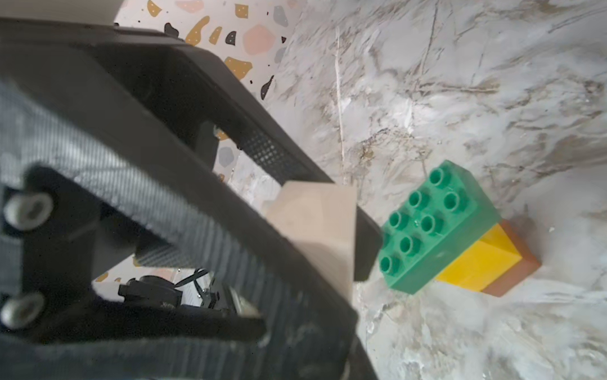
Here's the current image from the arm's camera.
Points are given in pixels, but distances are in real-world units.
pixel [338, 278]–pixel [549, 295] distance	195 mm
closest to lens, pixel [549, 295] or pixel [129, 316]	pixel [129, 316]
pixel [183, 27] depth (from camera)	636 mm
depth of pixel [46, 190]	69 mm
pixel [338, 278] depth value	71 mm
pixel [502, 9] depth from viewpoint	282 mm
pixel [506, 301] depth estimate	234 mm
